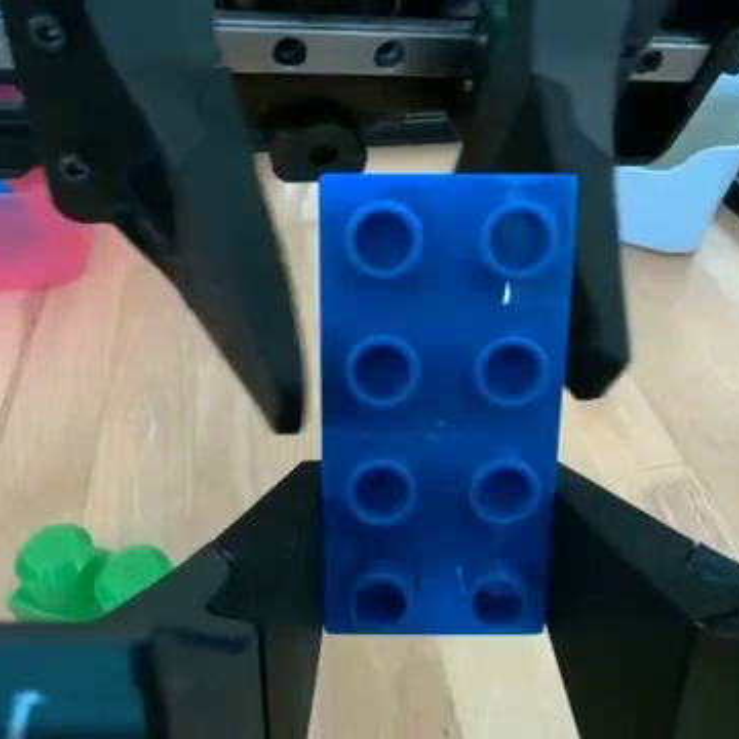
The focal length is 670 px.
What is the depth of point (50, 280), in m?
0.41
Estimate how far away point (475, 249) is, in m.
0.08
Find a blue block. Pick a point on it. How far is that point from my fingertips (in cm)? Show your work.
Where the fingertips would meet: pixel (425, 484), depth ≈ 10.9 cm
Blue block: pixel (446, 245), depth ≈ 8.2 cm
Ahead = object depth − fingertip depth = 8.2 − 10.9 = -2.7 cm
Right of the fingertips ≈ 0.0 cm
Down from the fingertips ≈ -3.4 cm
Distance = √(ahead² + right² + down²) = √((-2.7)² + 0.0² + (-3.4)²) = 4.3 cm
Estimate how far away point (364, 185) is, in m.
0.08
